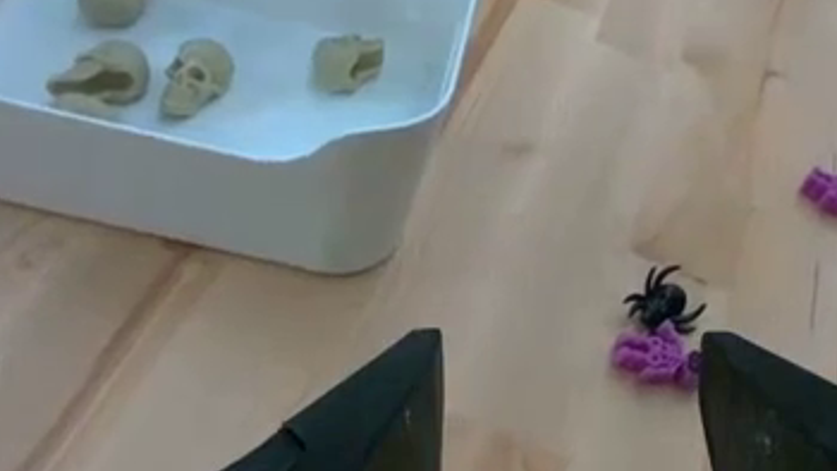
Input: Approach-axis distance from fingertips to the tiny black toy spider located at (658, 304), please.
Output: Close to 162 millimeters.
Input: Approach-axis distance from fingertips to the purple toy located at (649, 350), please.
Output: Close to 141 millimeters.
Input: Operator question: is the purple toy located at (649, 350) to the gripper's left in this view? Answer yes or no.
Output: no
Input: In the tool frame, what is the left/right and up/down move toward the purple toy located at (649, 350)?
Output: The in-plane displacement from the gripper axis to the purple toy located at (649, 350) amounts to 39 millimeters to the right and 75 millimeters down.
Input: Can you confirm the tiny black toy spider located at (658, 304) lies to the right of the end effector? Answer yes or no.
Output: yes
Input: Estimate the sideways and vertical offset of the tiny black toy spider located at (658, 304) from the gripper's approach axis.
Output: It's 46 millimeters to the right and 68 millimeters down.
